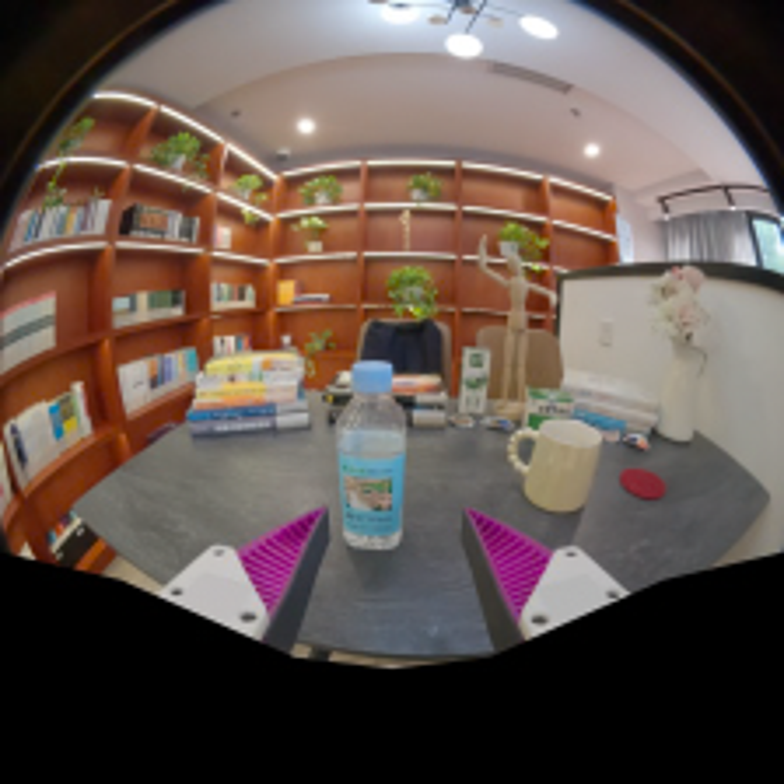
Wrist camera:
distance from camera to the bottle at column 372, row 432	22 cm.
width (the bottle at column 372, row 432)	5 cm.
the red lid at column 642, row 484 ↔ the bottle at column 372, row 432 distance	40 cm.
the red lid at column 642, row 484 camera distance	31 cm.
